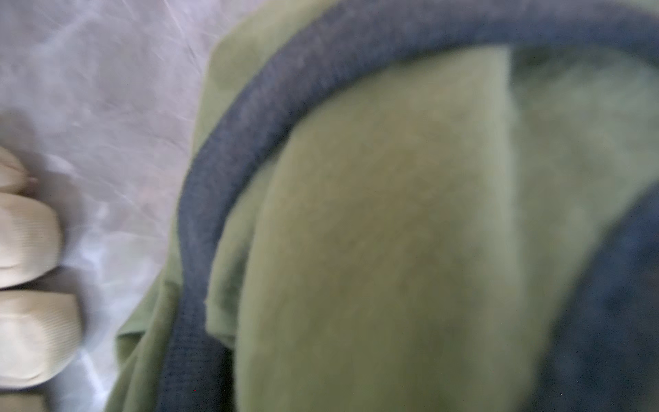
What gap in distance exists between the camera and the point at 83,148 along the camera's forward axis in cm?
11.5

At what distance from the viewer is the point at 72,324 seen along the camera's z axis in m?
0.10

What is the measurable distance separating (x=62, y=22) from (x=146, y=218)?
0.339ft

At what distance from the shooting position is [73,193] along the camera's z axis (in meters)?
0.11

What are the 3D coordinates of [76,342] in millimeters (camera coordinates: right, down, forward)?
(-113, 58, 103)

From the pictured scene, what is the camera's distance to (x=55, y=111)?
0.11m

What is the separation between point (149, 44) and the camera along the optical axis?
124 mm

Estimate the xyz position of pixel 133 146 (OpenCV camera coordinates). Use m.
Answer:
(-0.100, -0.027, 0.119)

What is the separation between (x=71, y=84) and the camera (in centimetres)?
11.6

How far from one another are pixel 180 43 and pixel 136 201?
0.275 ft

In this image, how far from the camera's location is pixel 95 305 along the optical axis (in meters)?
0.11

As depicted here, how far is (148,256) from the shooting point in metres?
0.12

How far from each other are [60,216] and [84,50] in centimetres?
8.0

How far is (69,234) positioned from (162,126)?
0.212 ft

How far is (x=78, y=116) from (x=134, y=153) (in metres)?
0.03

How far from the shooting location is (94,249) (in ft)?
0.37

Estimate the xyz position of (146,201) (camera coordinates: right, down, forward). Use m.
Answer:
(-0.093, -0.001, 0.117)
